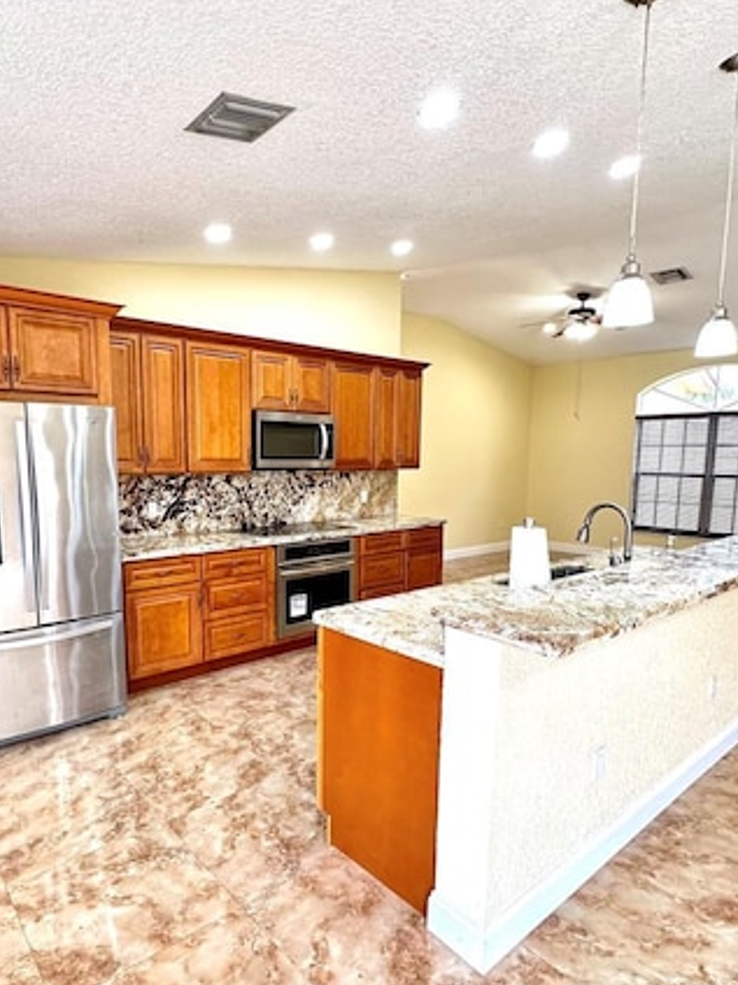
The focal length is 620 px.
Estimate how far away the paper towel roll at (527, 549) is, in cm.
214.6
